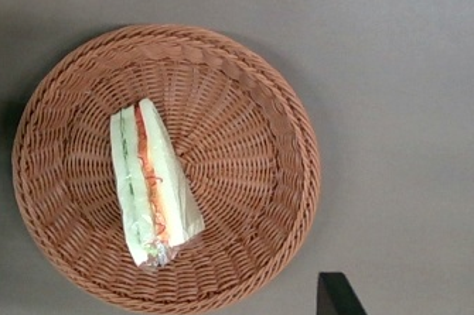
What's smaller in real life, the round reddish-brown wicker basket located at x=235, y=119 or the sandwich?
Options: the sandwich | the round reddish-brown wicker basket
the sandwich
Keeping the sandwich where it is, which way must the round reddish-brown wicker basket located at x=235, y=119 be moved to reach it, right or left?
Options: right | left
left
Looking at the frame, which way is the round reddish-brown wicker basket located at x=235, y=119 from the sandwich, up or down?
Options: up | down
up
